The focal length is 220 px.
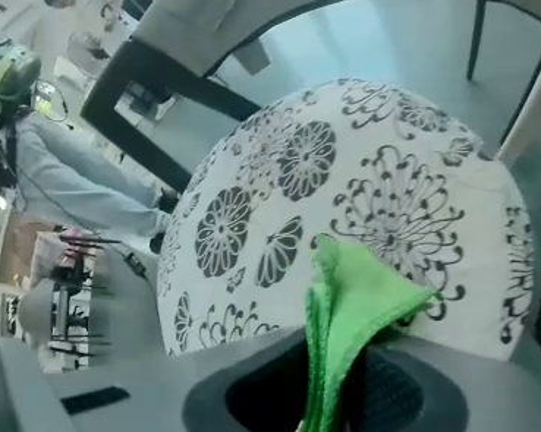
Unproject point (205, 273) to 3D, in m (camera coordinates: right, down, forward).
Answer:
(-0.075, 0.064, 0.255)

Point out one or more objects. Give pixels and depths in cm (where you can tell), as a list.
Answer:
- cloth (339, 317)
- seat (274, 214): 21.9 cm

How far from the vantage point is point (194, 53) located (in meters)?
0.25

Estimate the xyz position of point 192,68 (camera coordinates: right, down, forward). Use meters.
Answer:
(-0.109, -0.188, 0.262)

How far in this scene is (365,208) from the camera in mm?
169

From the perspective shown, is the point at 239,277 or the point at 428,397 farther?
the point at 239,277

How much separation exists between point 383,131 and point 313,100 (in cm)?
10.3

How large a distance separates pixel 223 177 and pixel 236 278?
0.13m

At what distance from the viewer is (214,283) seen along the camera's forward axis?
0.24 meters

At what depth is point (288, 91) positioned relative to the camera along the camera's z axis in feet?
3.60

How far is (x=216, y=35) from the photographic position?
9.24 inches

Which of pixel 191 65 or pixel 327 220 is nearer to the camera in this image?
pixel 327 220

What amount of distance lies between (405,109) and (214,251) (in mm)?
244

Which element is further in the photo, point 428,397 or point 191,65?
point 191,65

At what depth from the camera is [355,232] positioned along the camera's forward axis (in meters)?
0.17

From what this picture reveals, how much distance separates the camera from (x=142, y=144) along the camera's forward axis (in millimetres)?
295

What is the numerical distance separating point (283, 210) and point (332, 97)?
0.13 meters

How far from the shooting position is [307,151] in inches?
8.42
